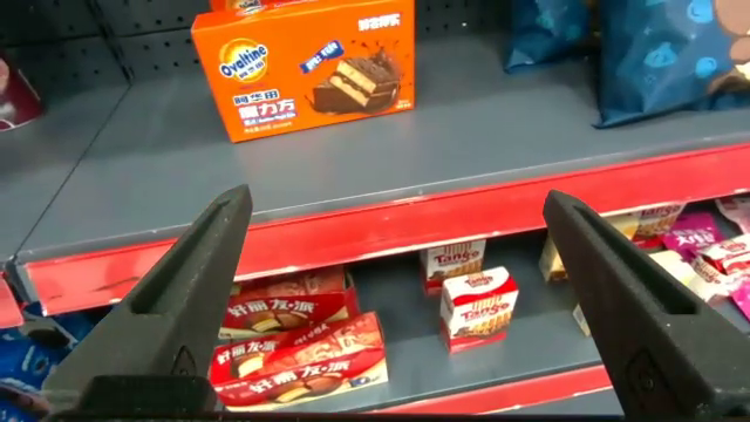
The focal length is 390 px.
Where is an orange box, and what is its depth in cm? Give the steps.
Pixel: (308, 60)
Edge pixels: (208, 80), (414, 46)
Apparent span = sqrt((414 - 208)^2 + (80 - 46)^2) = 209 px
Real span ≈ 17.6 cm
Distance = focal length * real span / apparent span = 390 * 17.6 / 209 = 32.8 cm
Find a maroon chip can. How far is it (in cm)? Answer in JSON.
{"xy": [21, 97], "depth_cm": 42.0}
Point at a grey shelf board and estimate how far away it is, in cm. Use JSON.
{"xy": [496, 129], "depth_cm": 33.3}
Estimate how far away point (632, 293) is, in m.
0.082
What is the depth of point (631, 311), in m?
0.083
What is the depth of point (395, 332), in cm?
65.0
